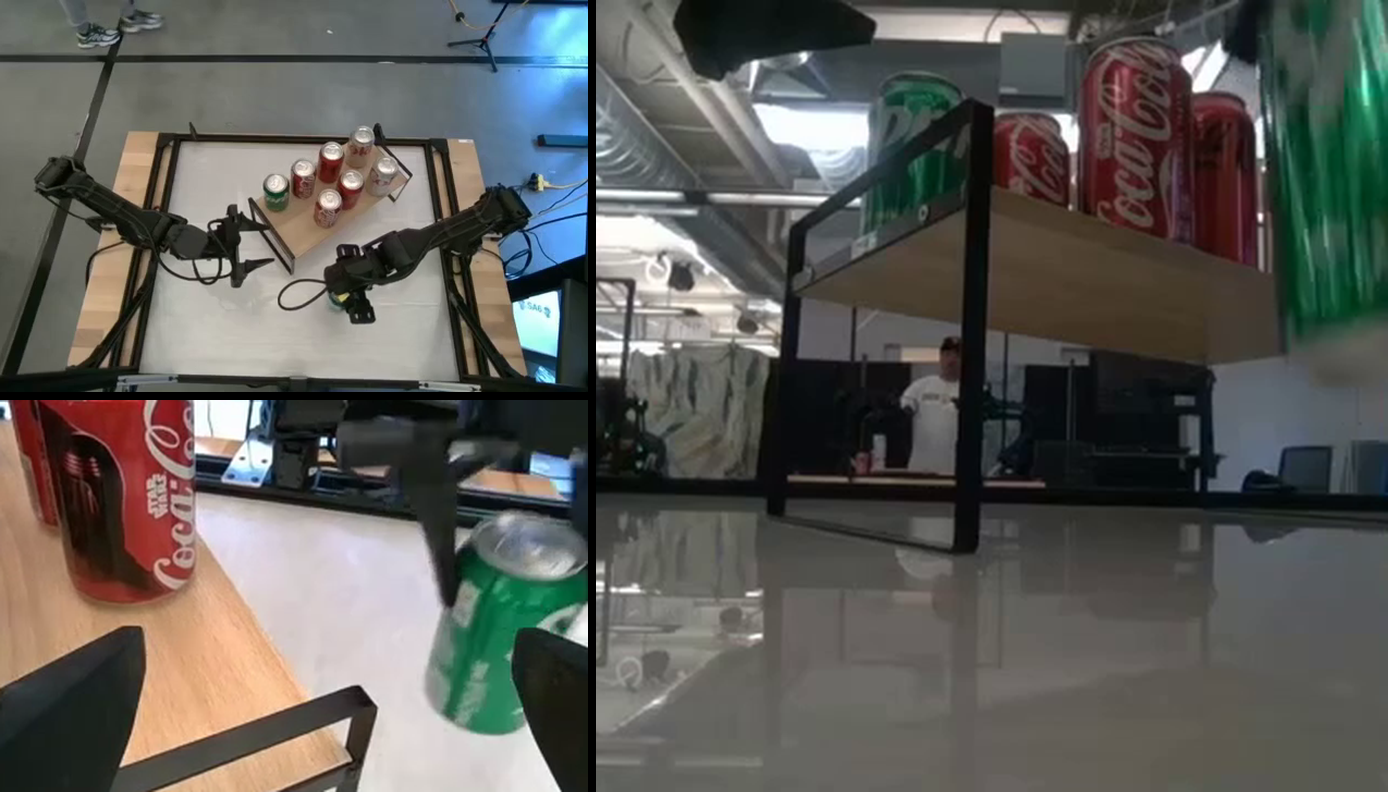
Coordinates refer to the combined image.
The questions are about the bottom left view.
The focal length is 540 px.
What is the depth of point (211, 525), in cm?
60.9
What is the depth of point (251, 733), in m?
0.169
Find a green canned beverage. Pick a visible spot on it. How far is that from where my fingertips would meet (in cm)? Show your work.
Where the fingertips would meet: pixel (312, 653), depth ~ 11.0 cm
Green canned beverage: pixel (502, 636), depth ~ 27.7 cm
Forward = object depth - fingertip depth = 27.7 - 11.0 = 16.7 cm
Right of the fingertips ~ 11.4 cm
Down from the fingertips ~ 2.1 cm
Total distance = sqrt(forward**2 + right**2 + down**2) = sqrt(16.7**2 + 11.4**2 + 2.1**2) = 20.3 cm
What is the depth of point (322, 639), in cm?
46.7
